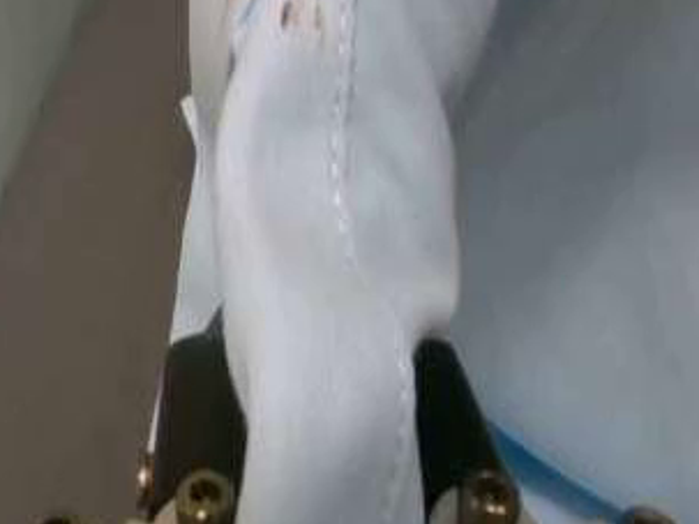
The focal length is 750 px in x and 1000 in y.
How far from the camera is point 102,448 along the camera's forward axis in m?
0.483

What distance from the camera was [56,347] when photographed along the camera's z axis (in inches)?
20.80

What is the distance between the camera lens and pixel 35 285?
55.7cm

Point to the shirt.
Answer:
(598, 121)

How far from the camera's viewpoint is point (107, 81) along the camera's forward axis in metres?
0.644

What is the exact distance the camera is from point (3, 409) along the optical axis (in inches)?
20.16

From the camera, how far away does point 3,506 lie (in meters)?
0.477

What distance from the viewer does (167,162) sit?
1.941 feet

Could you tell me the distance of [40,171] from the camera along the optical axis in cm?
60.9
